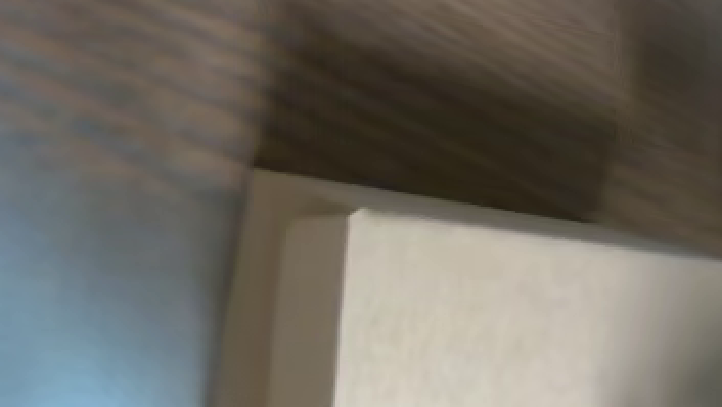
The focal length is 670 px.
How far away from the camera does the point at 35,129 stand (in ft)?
0.763

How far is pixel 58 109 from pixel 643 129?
28.8 cm

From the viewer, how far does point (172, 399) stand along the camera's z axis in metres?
0.273

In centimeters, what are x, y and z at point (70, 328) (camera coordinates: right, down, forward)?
(-11.1, 4.8, 24.9)

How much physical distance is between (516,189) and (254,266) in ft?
0.462

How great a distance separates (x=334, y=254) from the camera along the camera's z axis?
19.1 centimetres

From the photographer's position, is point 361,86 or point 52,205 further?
point 361,86

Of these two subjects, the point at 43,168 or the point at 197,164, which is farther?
the point at 197,164

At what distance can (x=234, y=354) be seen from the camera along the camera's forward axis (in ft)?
0.910

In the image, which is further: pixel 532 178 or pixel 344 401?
pixel 532 178

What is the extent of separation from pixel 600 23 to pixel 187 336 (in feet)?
0.807

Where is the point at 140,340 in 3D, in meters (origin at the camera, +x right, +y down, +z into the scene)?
(-0.089, 0.055, 0.263)

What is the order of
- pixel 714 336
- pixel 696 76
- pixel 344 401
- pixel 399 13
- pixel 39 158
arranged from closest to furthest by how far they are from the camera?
pixel 344 401
pixel 39 158
pixel 714 336
pixel 399 13
pixel 696 76

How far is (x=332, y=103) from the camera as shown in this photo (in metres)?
0.280

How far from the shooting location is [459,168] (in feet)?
1.030

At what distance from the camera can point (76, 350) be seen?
25.2 cm

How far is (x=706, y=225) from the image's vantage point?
402 mm

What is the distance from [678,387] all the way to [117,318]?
218mm

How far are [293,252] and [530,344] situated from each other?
0.085 metres

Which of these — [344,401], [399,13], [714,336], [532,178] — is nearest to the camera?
[344,401]

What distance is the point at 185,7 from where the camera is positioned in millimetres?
247

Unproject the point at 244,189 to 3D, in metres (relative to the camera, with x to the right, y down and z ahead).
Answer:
(-0.047, -0.005, 0.270)

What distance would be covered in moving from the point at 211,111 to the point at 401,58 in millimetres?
85
